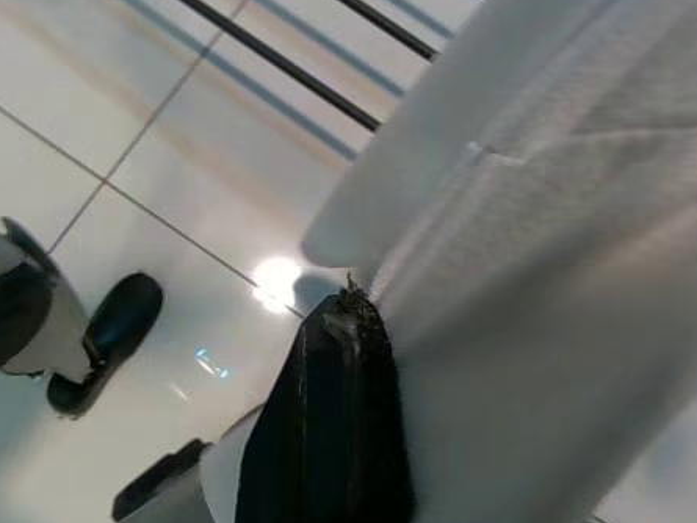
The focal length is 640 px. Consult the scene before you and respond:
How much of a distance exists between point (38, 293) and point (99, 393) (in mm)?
340

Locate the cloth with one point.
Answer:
(575,180)

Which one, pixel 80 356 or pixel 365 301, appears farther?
pixel 80 356

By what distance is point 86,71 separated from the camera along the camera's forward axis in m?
0.808

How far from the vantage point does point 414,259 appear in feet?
0.280

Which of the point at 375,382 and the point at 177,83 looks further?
the point at 177,83

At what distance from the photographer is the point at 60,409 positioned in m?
0.729

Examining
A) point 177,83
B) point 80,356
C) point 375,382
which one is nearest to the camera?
point 375,382

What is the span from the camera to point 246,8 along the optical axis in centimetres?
83.0

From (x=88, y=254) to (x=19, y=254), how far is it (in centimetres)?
34.4

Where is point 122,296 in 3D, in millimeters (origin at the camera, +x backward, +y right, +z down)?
(-758, -278, 44)

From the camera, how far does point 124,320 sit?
0.749 meters

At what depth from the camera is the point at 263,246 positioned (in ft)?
2.677

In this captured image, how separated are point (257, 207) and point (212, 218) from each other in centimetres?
6.1

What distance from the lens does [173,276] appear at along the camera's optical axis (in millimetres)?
798

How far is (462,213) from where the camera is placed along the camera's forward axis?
0.269ft

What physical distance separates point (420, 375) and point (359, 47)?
82.3 centimetres

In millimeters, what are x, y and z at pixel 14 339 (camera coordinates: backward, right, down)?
(-448, -246, 57)
